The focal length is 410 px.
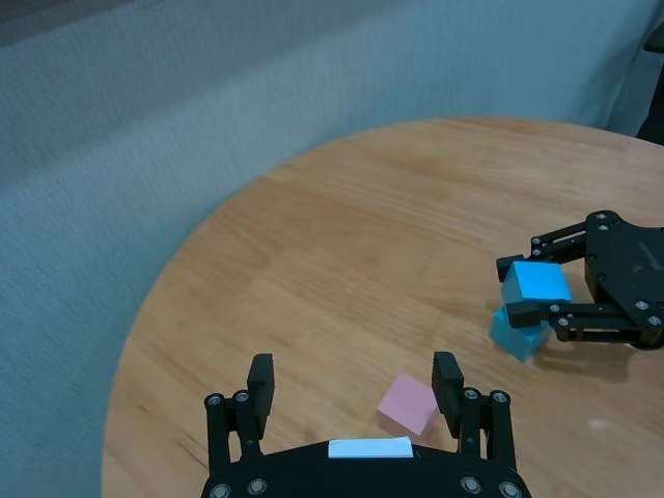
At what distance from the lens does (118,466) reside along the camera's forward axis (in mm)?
283

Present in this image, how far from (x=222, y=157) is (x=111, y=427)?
0.285m

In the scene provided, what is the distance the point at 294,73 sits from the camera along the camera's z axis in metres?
0.458

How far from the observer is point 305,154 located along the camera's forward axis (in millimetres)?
514

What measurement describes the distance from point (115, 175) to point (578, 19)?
917 millimetres

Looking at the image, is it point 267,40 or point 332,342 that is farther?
point 267,40

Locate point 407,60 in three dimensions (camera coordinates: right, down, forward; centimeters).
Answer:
(11.1, -26.8, 56.2)

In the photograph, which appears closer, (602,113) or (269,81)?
(269,81)

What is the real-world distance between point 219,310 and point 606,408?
0.300 meters

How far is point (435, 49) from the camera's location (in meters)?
0.586

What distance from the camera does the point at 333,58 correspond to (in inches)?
18.99

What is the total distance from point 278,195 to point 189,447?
0.275m

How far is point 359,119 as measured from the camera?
1.836 ft

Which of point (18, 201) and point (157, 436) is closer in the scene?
point (157, 436)

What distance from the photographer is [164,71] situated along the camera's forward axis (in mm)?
370

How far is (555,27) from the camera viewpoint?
77.0 centimetres

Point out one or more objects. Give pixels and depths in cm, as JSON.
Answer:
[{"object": "pink block", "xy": [407, 406], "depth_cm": 25.1}]

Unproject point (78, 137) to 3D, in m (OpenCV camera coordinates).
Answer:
(-0.217, -0.101, 0.351)
